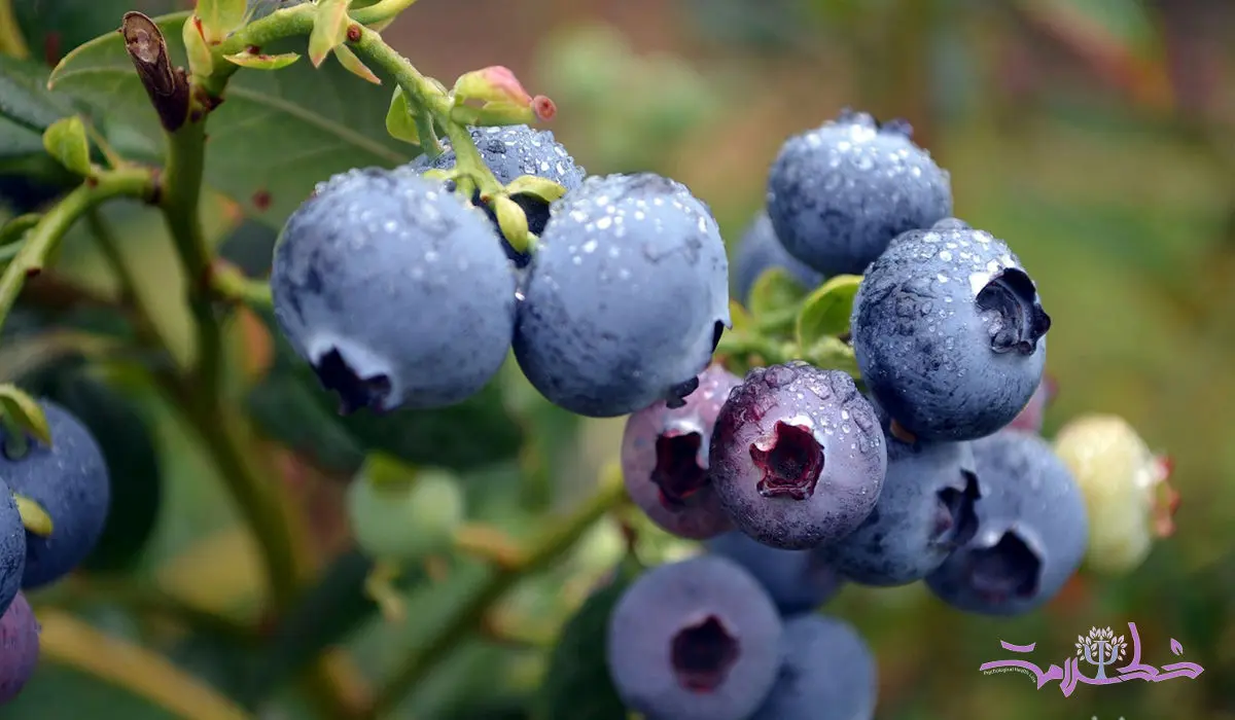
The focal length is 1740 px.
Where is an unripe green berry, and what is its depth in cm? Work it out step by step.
Pixel: (1117, 490)
Opposite edges: (1095, 416), (1137, 565)
Size in the image = √((1137 − 1095)² + (565 − 416)²) = 155 px
Real size ≈ 1.3 cm
Depth = focal length × real size / size in the image = 1740 × 1.3 / 155 = 14.6 cm
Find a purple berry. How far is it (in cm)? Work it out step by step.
Pixel: (949, 332)
Opposite edges: (933, 226), (968, 438)
Size in the image = √((968 − 933)² + (438 − 226)²) = 215 px
Real size ≈ 1.4 cm
Depth = focal length × real size / size in the image = 1740 × 1.4 / 215 = 11.3 cm
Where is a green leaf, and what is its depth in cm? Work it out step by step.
Pixel: (251, 121)
Opposite edges: (54, 72), (414, 155)
Size in the image = √((414 − 54)² + (155 − 72)²) = 369 px
Real size ≈ 2.8 cm
Depth = focal length × real size / size in the image = 1740 × 2.8 / 369 = 13.2 cm
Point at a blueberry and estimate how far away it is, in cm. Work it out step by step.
Pixel: (394, 291)
Opposite edges: (305, 203), (488, 381)
Size in the image = √((488 − 305)² + (381 − 203)²) = 255 px
Real size ≈ 1.5 cm
Depth = focal length × real size / size in the image = 1740 × 1.5 / 255 = 10.2 cm
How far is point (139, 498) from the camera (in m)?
0.170
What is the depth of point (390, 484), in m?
0.169
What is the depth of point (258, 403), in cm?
17.3
